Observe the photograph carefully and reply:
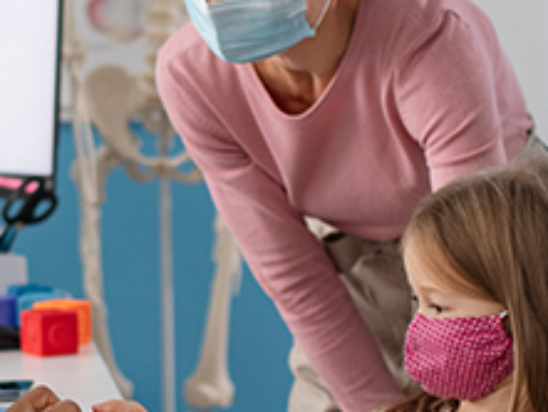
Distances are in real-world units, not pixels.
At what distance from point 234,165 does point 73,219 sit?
51.9 inches

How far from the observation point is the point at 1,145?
2.17 m

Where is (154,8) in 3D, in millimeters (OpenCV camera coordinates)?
(-255, -423, 2697)

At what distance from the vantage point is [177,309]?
3137 millimetres

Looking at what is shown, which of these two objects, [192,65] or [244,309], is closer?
[192,65]

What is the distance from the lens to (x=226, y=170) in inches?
71.0

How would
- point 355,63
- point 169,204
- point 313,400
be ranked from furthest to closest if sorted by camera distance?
point 169,204, point 313,400, point 355,63

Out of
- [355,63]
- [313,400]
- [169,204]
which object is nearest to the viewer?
[355,63]

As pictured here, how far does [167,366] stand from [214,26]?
1.39 metres

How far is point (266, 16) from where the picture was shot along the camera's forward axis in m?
1.56

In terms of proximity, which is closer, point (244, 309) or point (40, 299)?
point (40, 299)

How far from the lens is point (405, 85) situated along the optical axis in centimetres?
162

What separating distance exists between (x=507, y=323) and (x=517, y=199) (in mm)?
129

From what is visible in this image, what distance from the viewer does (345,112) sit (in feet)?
5.55

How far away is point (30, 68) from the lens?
2157mm

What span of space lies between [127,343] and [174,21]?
0.87 meters

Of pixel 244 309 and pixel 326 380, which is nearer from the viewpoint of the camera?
pixel 326 380

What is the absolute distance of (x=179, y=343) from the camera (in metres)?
3.18

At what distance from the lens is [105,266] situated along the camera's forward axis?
3077 mm

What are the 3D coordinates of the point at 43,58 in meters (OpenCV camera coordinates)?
(-0.40, -0.26, 2.16)

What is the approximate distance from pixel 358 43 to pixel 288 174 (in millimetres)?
222

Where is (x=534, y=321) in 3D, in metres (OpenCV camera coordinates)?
(0.26, 0.12, 1.34)

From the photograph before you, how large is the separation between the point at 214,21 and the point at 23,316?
0.60 metres
